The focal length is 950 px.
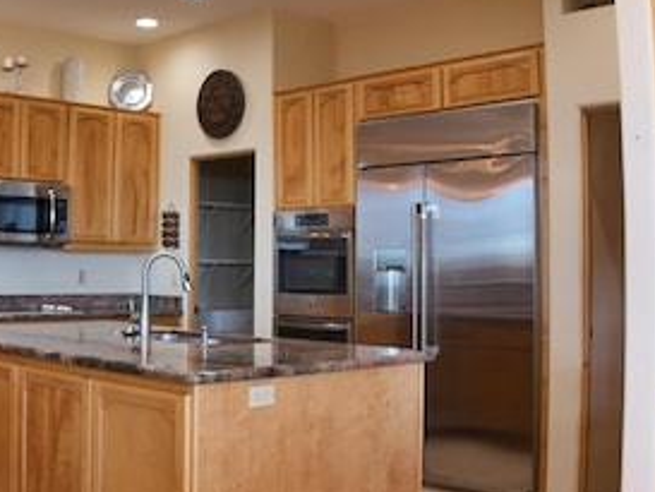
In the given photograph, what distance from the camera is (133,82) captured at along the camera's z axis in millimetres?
7041

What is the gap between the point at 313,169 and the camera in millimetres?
6126

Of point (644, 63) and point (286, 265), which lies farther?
point (286, 265)

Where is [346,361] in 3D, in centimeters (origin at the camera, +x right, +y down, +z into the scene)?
(6, 42, 354)

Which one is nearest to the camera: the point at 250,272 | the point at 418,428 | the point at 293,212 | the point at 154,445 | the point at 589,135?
the point at 154,445

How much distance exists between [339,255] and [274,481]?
2.81 m

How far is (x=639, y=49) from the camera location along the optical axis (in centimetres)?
319

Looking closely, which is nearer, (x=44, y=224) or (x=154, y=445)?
(x=154, y=445)

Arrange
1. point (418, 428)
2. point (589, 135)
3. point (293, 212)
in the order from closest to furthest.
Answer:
point (418, 428), point (589, 135), point (293, 212)

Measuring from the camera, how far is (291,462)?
131 inches

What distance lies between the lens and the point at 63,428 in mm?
3533

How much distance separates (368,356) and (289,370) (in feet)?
1.63

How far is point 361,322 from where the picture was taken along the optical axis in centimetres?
583

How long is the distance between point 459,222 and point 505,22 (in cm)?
133

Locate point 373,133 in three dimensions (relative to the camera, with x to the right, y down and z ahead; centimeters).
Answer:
(26, -68, 578)

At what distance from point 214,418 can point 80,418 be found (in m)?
0.67

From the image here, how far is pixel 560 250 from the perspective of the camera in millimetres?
5090

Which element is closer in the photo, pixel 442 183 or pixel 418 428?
pixel 418 428

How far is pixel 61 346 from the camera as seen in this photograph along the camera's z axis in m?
3.73

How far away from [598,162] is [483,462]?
1.71 meters

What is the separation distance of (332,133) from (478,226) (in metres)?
1.20

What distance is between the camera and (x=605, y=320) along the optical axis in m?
5.24

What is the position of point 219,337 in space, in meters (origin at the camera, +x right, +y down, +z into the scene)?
(-0.50, 0.42, 4.36)
